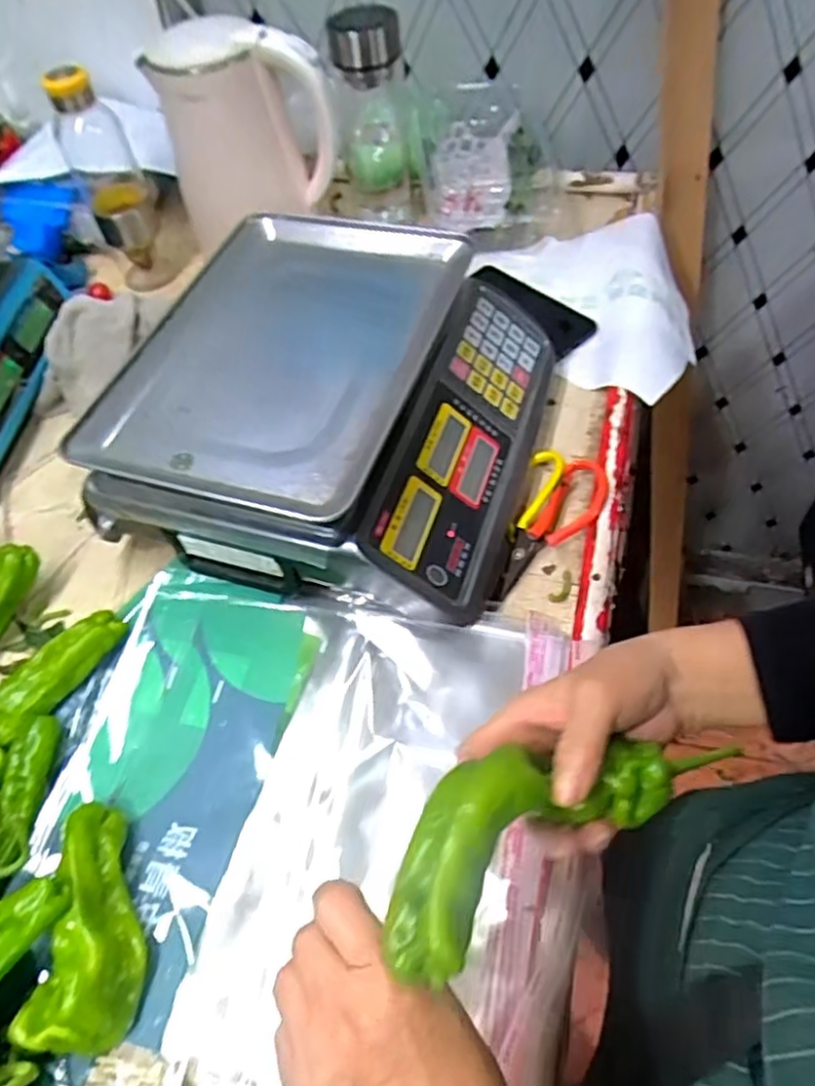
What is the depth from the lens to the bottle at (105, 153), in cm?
75.8
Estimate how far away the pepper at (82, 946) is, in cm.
42.1
